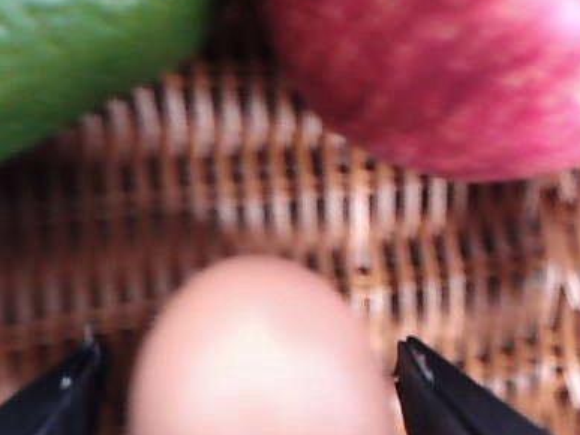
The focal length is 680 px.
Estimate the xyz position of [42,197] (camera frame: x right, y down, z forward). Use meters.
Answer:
(-0.047, -0.004, 0.128)

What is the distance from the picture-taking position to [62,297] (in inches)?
5.11

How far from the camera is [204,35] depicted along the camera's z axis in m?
0.105

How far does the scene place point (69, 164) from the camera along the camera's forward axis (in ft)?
0.421

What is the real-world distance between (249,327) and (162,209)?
1.54 inches

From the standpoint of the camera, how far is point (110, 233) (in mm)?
131

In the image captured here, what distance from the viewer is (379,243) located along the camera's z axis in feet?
0.459

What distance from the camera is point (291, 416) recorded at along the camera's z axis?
0.330 ft

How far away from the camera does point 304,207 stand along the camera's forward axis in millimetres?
137

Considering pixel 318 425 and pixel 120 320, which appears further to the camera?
pixel 120 320

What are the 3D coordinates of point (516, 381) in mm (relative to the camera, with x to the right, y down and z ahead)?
(47, 34, 146)

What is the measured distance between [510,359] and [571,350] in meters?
0.012

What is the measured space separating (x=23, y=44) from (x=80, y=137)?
0.048 m

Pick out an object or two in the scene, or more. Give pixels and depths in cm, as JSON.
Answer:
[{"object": "basket", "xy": [255, 200], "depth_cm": 13.5}, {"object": "egg", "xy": [264, 416], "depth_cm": 10.0}]

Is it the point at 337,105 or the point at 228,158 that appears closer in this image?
the point at 337,105

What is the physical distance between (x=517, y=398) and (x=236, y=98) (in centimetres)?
8.5

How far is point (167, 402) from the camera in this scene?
0.339ft

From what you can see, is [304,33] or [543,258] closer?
[304,33]
